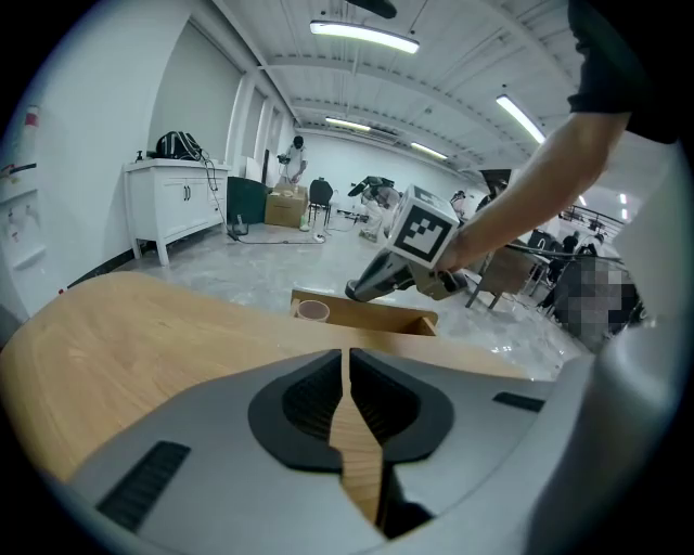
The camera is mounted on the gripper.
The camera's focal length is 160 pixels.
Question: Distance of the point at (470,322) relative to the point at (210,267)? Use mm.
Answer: They're about 2080 millimetres apart.

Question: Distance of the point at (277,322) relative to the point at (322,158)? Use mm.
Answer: They're about 5437 millimetres apart.

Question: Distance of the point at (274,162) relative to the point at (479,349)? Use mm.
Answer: They're about 4758 millimetres apart.

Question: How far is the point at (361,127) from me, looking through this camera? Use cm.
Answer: It's 340.5 centimetres away.

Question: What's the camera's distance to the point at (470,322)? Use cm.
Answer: Close to 111.2 centimetres.

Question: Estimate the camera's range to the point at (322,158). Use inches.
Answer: That's 170.3 inches.

